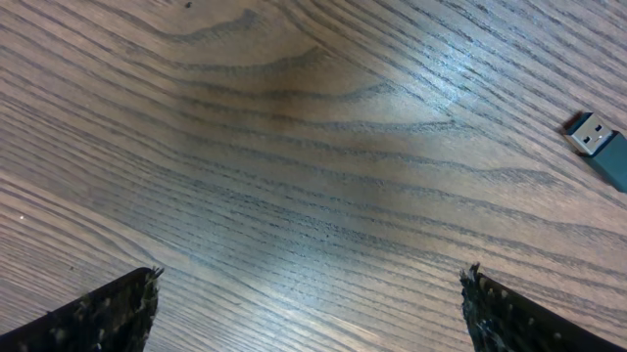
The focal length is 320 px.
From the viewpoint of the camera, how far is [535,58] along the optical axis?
0.410 ft

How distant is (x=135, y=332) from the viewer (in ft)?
0.278

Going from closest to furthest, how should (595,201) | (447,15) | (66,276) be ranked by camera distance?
1. (447,15)
2. (595,201)
3. (66,276)

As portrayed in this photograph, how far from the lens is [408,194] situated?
0.148 meters

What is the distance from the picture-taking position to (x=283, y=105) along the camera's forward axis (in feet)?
0.452

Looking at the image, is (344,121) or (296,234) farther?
(296,234)

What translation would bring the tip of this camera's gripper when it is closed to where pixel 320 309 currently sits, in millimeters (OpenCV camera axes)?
(4, 39, 79)

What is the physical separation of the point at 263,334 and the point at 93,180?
4.84 inches

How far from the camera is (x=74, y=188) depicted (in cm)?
15.9

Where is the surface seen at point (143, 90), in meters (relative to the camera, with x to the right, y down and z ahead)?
(-0.076, -0.038, 0.140)

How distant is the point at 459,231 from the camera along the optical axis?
15.3cm

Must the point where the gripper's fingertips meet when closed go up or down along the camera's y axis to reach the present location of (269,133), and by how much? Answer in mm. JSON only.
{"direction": "up", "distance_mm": 53}

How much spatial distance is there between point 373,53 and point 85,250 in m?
0.179

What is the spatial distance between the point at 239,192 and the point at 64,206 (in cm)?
9.4

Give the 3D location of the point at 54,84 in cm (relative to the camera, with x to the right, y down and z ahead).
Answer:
(-11.7, -4.1, 14.1)

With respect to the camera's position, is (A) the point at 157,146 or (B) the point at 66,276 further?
(B) the point at 66,276

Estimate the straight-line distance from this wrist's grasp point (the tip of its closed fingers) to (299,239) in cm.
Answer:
6.5

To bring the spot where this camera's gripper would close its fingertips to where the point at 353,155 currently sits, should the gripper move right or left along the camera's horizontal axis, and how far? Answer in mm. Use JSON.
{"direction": "right", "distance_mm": 18}

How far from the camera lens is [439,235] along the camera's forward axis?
0.505ft

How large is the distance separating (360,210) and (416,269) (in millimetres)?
44

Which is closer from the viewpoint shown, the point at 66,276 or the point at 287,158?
the point at 287,158

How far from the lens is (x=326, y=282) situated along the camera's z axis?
16.8cm

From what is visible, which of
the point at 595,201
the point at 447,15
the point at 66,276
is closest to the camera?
the point at 447,15

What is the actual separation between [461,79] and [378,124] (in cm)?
3.8

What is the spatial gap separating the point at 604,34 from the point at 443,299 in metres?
0.135

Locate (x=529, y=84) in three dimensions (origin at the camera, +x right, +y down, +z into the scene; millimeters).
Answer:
(87, -38, 128)

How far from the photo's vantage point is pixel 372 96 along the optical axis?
134 millimetres
